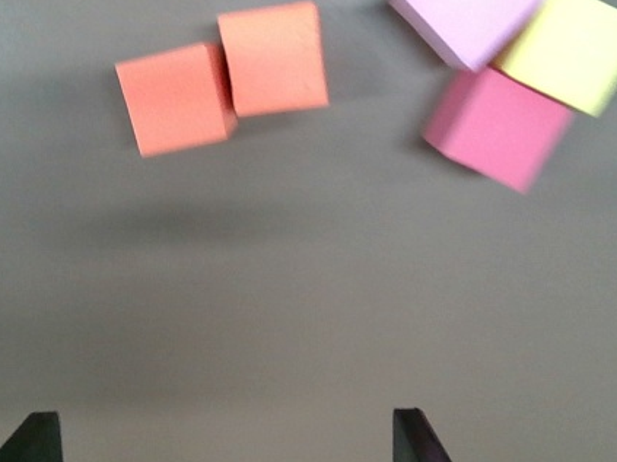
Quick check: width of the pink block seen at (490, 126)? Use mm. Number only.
79
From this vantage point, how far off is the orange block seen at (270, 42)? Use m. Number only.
0.346
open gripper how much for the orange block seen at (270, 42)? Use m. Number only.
0.059
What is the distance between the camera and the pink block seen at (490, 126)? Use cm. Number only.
35.3
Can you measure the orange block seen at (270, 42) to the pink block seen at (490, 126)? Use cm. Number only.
14.7
